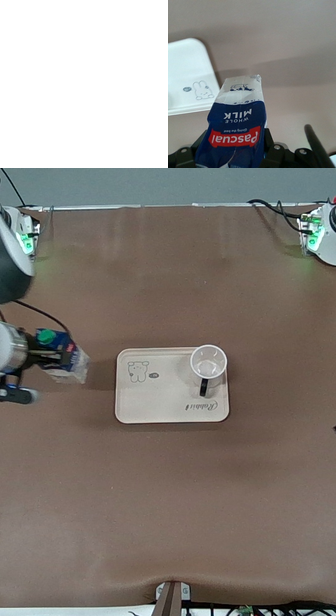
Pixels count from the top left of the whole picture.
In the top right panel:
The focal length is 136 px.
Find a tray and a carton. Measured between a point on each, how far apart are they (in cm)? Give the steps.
Tray: at (178, 70), depth ~ 37.9 cm
Carton: at (237, 119), depth ~ 15.6 cm
Difference in the image plane ~ 19.6 cm
Depth difference = 37.9 - 15.6 = 22.3 cm
Distance = sqrt(difference in the image plane**2 + depth difference**2) = sqrt(19.6**2 + 22.3**2) = 29.7 cm
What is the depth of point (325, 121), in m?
0.449
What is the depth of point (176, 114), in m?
0.464
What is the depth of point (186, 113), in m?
0.460
